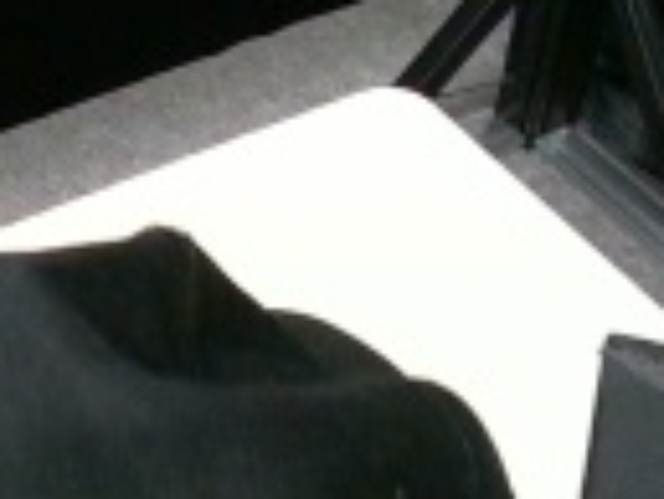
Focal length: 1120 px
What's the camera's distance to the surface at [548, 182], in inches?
60 inches

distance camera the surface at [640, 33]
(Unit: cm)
143 centimetres

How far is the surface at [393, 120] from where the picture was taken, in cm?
57 centimetres

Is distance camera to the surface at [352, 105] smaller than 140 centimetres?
Yes

